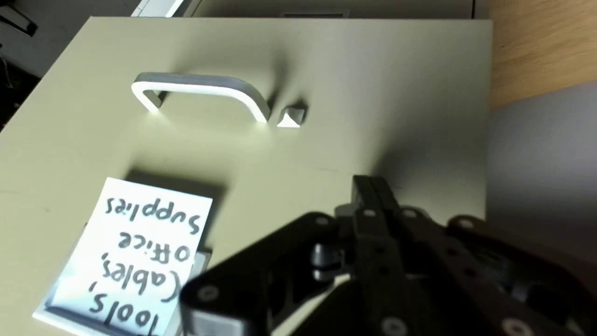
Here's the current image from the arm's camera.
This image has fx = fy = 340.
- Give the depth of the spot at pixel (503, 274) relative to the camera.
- 107 mm.
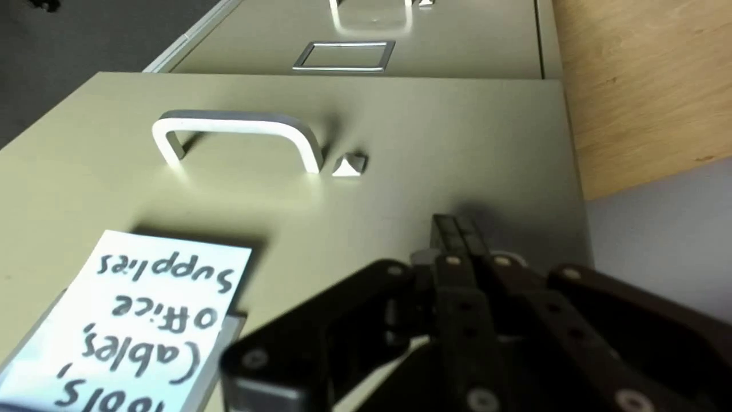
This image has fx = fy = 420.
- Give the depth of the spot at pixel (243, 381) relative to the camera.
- 80 mm.
